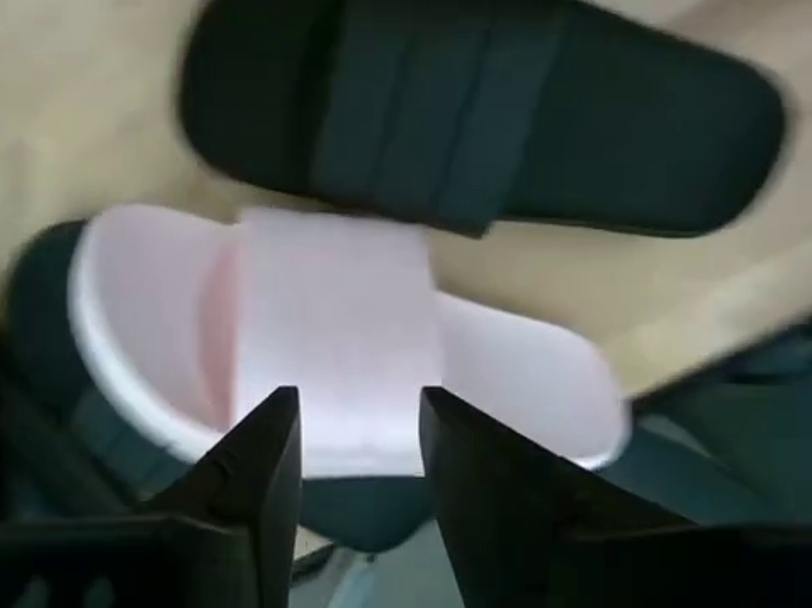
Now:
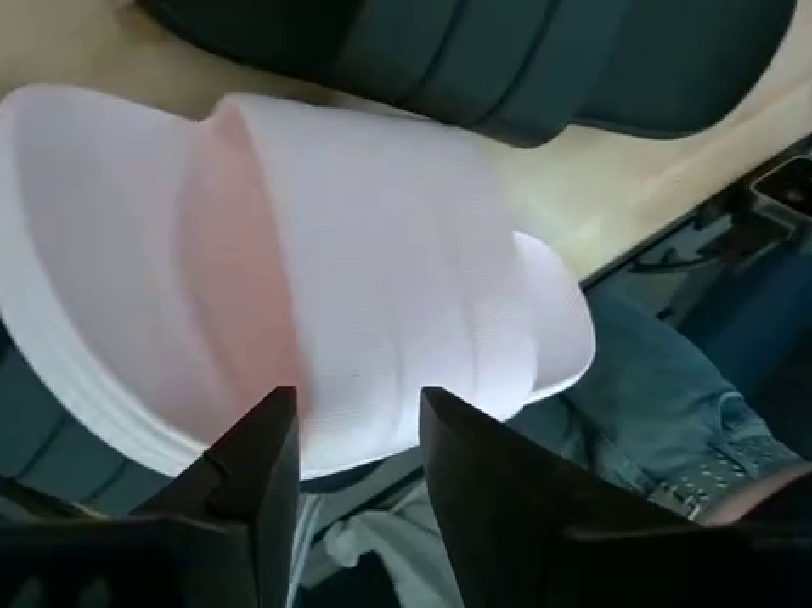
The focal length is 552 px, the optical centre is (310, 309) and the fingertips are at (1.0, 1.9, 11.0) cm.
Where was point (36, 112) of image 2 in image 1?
[120, 223]
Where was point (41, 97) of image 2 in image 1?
[125, 213]
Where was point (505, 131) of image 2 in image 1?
[453, 227]
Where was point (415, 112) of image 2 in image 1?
[380, 215]
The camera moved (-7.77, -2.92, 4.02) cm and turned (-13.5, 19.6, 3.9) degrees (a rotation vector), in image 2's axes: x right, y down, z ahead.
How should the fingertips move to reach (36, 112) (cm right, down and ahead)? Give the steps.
Match in image 1: (120, 223)
Lens distortion: small
Without the rotation = (120, 223) rotated by (13.5, -19.6, -3.9) degrees = (-171, 70)
Parallax in x = -171 - 36 = -207 px
Pixels from centre = -171 - 310 = -481 px
Depth = (focal length * move right - pixels from centre * move ahead) / parallax = (552 * (-7.77) - (-481) * 4.02) / (-207) = (-4289.04 - (-1933.62)) / (-207) = -2355.42 / (-207) = 11.4 cm
Right of the camera = (x - centre x) * depth / focal length = (36 - 310) * 11.4 / 552 = -5.7 cm
Down from the camera = (y - centre y) * depth / focal length = (112 - 309) * 11.4 / 552 = -4.1 cm
Offset = (right, down, depth) - fingertips = (-5.7, -4.1, 11.4) - (1.0, 1.9, 11.0) = (-6.7, -6.0, 0.4) cm
Between the fingers? no
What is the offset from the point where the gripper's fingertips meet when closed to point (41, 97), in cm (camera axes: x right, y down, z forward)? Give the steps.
Match in image 1: (125, 213)
Lens distortion: small
Without the rotation = (125, 213) rotated by (13.5, -19.6, -3.9) degrees = (-166, 56)
Parallax in x = -166 - 41 = -207 px
Pixels from centre = -166 - 310 = -476 px
Depth = (focal length * move right - pixels from centre * move ahead) / parallax = (552 * (-7.77) - (-476) * 4.02) / (-207) = (-4289.04 - (-1913.52)) / (-207) = -2375.52 / (-207) = 11.5 cm
Right of the camera = (x - centre x) * depth / focal length = (41 - 310) * 11.5 / 552 = -5.6 cm
Down from the camera = (y - centre y) * depth / focal length = (97 - 309) * 11.5 / 552 = -4.4 cm
Offset = (right, down, depth) - fingertips = (-5.6, -4.4, 11.5) - (1.0, 1.9, 11.0) = (-6.6, -6.3, 0.5) cm
Between the fingers? no
